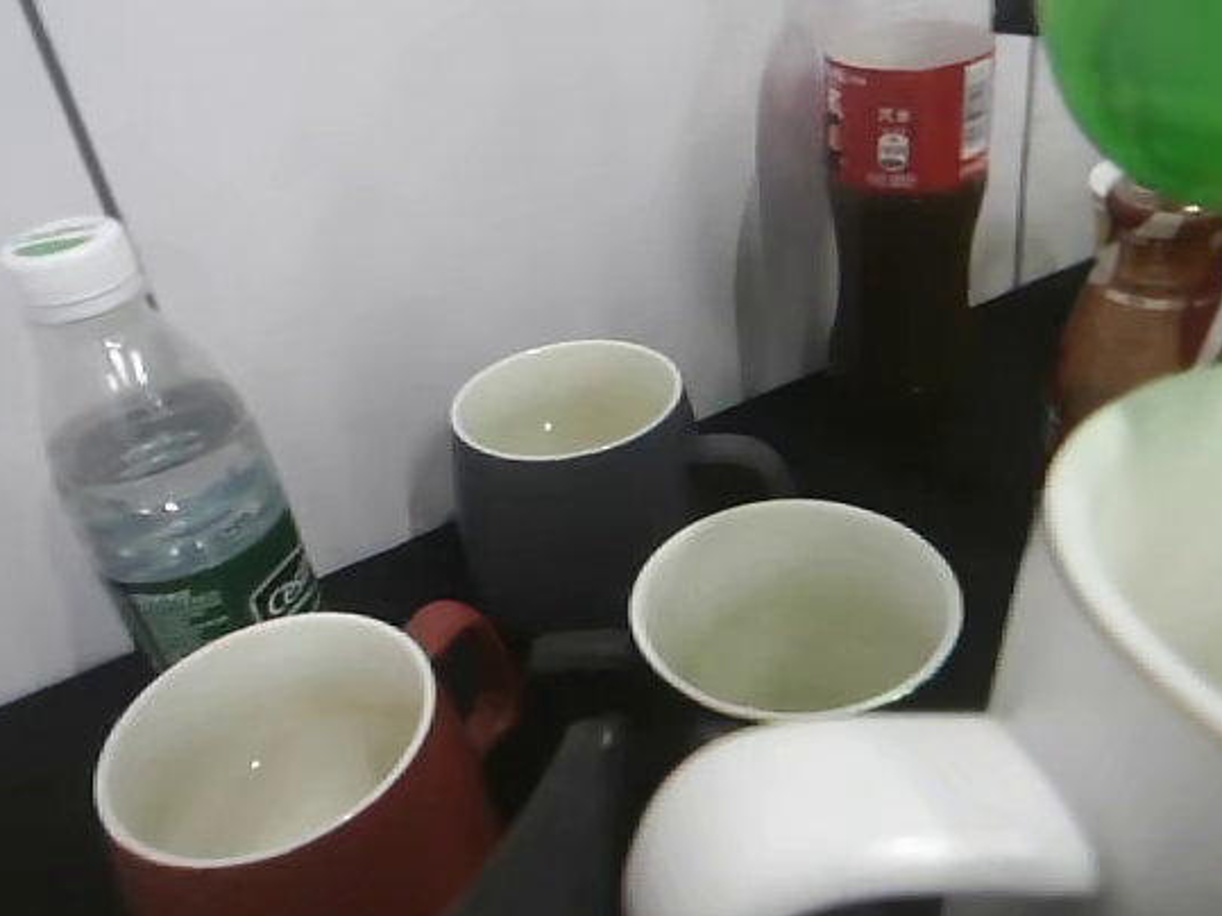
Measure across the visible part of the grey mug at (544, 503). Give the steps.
Real span ~ 9.1 cm
Endpoints: (469, 564), (685, 392)
Span in pixels = sqrt((685 - 469)**2 + (564 - 392)**2) = 276 px
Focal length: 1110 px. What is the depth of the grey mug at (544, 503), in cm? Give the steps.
Distance = focal length * real span / span in pixels = 1110 * 9.1 / 276 = 36.6 cm
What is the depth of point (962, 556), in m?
0.39
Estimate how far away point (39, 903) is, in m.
0.32
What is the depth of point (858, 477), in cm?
43.9
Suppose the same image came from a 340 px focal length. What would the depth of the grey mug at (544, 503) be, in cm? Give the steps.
Distance = focal length * real span / span in pixels = 340 * 9.1 / 276 = 11.2 cm
